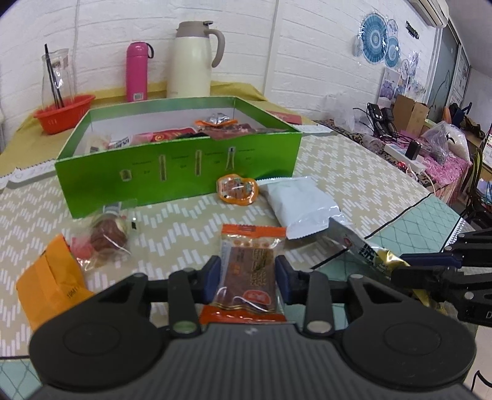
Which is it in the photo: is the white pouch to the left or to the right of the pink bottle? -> Right.
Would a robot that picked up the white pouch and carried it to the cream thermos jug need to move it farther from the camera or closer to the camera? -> Farther.
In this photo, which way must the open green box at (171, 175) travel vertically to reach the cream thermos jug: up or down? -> Up.
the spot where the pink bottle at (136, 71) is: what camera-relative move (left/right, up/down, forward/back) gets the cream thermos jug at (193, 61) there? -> Left by 6.1 inches; down by 1.1 inches; back by 1.3 inches.
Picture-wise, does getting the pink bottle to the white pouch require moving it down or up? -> Down.
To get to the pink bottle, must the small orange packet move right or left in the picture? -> Left.
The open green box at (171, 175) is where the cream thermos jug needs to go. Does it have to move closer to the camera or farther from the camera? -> Closer.
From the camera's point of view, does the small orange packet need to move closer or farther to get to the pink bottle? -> Farther.
